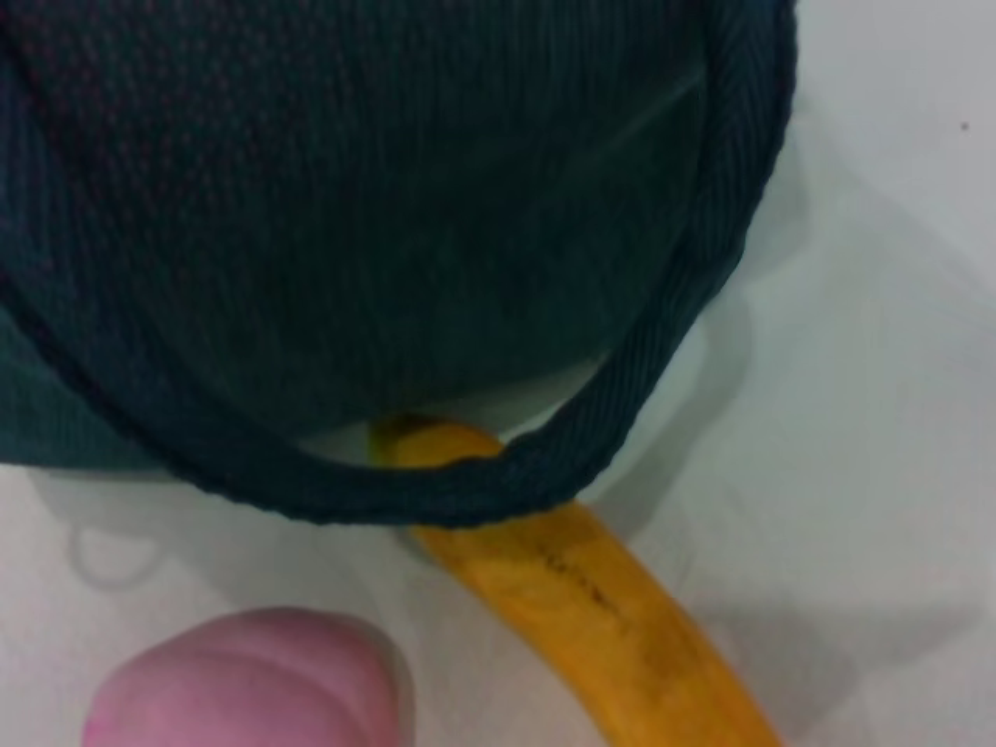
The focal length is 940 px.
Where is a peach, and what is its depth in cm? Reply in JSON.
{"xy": [251, 679], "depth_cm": 20.8}
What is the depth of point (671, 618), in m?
0.224
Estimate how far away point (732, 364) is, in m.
0.278
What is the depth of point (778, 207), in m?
0.307
